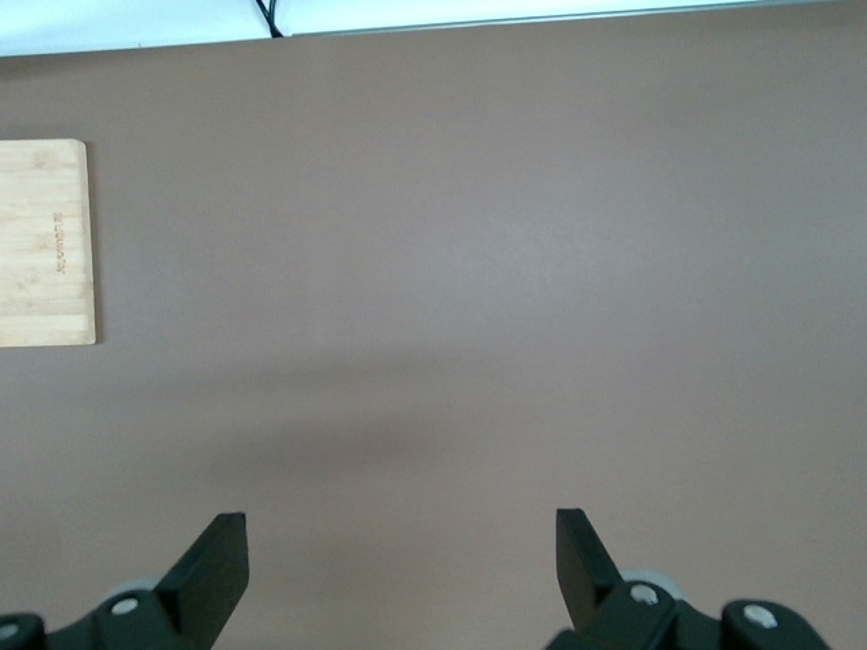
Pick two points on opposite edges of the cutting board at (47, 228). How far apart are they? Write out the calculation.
Real size: about 23.9 cm
Endpoints: (47, 140), (47, 344)
Size in pixels = 344 - 140 = 204 px
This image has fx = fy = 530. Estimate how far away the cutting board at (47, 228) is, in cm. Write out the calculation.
Depth = focal length * real size / size in pixels = 530 * 23.9 / 204 = 62.1 cm
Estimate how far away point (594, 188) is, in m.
0.610
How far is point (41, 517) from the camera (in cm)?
64.4
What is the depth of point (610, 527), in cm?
63.1
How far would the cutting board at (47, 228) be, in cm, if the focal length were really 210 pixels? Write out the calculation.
Depth = focal length * real size / size in pixels = 210 * 23.9 / 204 = 24.6 cm
